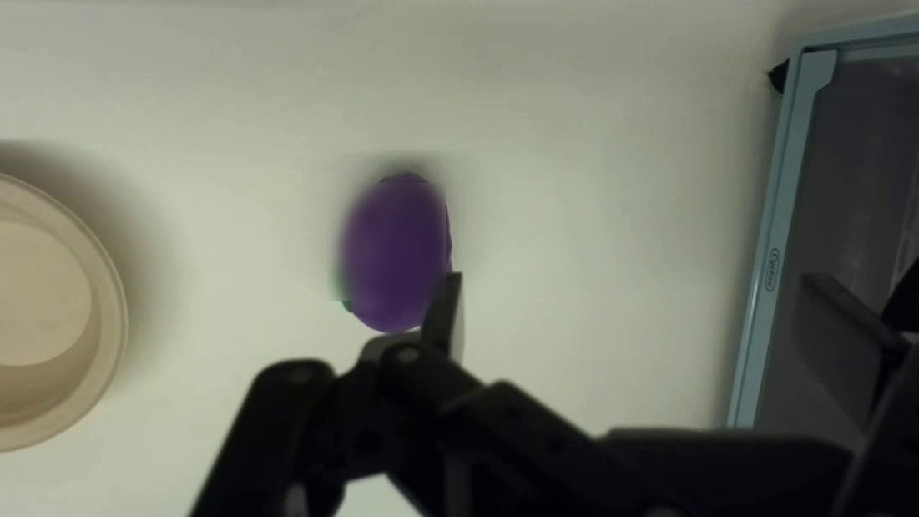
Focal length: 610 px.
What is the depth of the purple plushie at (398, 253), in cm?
31.9
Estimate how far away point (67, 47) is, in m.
0.335
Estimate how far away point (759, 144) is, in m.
0.393
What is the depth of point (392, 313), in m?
0.324
